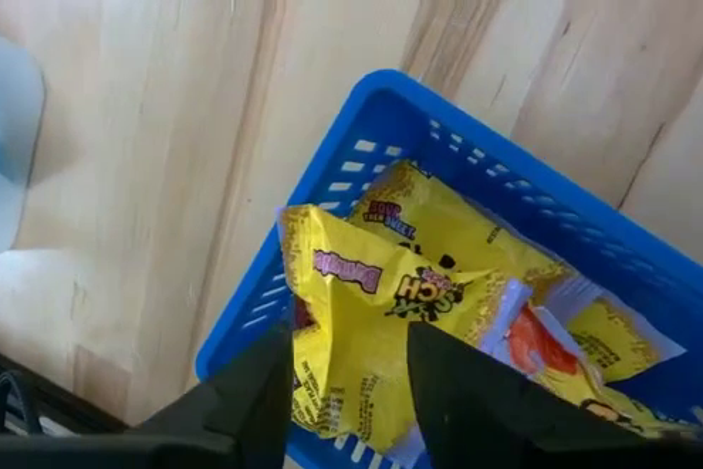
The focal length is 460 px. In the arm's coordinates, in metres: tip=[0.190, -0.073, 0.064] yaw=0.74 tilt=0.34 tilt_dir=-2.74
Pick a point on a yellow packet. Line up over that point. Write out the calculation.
Yellow packet: pixel (369, 289)
Going straight down, the gripper lands at: (372, 306)
Error right in the image ≈ 0.000 m
Error up in the image ≈ 0.006 m
Image right, in the arm's axes = (cos(yaw), sin(yaw)) = (cos(0.74), sin(0.74)) = (0.738, 0.674)
Image up, in the arm's axes = (-sin(yaw), cos(yaw)) = (-0.674, 0.738)
Move = error right × image right + error up × image up = 0.000 × (0.738, 0.674) + 0.006 × (-0.674, 0.738) = (-0.004, 0.004) m
Goal = tip + move = (0.190, -0.073) + (-0.004, 0.004) = (0.186, -0.069) m
Distance to move = √((-0.004)² + 0.004²) = 0.006 m
Already lined up (within 0.02 m)? 0.006 < 0.02, so yes
